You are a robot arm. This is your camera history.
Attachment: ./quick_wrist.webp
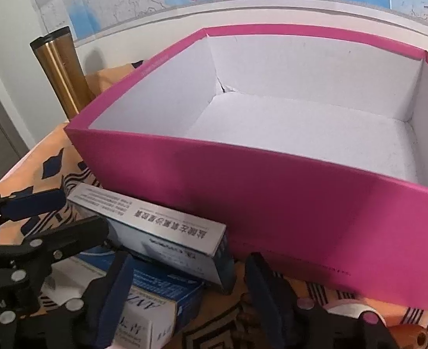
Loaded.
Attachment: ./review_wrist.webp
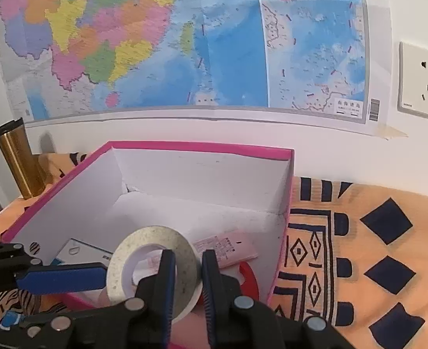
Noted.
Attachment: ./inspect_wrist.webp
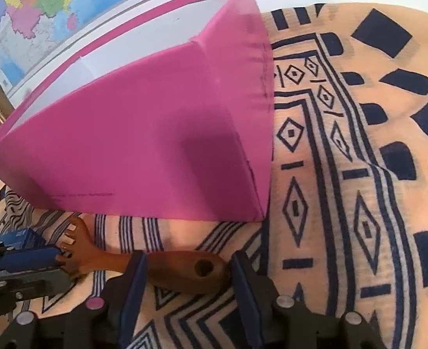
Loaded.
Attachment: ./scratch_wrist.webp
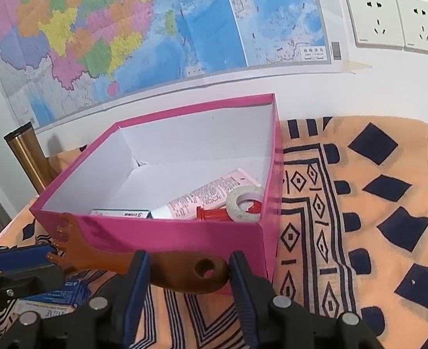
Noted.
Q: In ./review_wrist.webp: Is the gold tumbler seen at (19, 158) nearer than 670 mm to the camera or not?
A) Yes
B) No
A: A
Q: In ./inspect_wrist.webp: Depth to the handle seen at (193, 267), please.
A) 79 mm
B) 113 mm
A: B
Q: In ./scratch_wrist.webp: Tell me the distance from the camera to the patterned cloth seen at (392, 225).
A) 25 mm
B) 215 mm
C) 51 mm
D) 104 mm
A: B
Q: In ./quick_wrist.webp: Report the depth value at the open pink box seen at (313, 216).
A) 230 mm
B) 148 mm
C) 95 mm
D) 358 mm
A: C
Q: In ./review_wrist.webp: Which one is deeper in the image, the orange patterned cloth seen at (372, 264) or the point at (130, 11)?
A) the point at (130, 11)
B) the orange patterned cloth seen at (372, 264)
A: A
